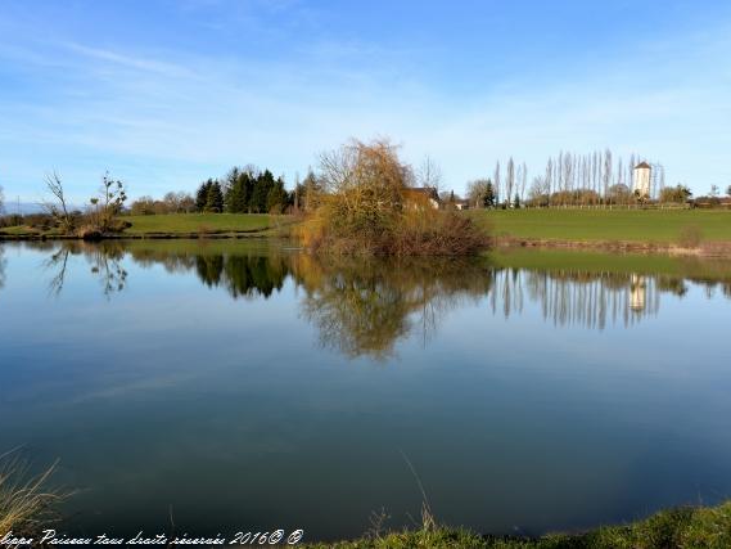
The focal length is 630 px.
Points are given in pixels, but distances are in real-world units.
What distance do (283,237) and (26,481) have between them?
178 ft

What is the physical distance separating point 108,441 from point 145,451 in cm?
56

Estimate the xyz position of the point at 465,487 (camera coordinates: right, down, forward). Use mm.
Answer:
(899, 1913, 5596)

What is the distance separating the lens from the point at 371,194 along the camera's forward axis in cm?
3519

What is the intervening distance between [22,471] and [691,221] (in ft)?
219

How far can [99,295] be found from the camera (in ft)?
62.8

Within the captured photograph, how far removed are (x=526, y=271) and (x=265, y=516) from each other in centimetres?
2483

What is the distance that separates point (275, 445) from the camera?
661 cm

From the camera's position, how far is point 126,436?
6854 mm

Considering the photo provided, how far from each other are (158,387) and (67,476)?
316cm

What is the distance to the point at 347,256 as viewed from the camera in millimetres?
35851

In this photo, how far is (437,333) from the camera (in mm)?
13348

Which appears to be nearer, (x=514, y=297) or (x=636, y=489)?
(x=636, y=489)

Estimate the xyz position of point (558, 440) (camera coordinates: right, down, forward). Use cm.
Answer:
(213, 183, 687)

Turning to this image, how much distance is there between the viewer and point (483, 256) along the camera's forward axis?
38.9 metres

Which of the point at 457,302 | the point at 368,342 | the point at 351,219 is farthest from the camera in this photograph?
the point at 351,219

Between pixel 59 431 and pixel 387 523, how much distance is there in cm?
415

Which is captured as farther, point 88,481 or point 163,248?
point 163,248

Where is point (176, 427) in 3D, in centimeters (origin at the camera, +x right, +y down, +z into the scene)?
(-215, 174, 720)

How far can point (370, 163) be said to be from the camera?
34.7m

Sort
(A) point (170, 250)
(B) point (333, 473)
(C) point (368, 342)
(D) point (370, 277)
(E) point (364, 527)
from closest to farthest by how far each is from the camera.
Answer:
1. (E) point (364, 527)
2. (B) point (333, 473)
3. (C) point (368, 342)
4. (D) point (370, 277)
5. (A) point (170, 250)

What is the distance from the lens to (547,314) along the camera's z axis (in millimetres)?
16475

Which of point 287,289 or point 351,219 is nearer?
point 287,289
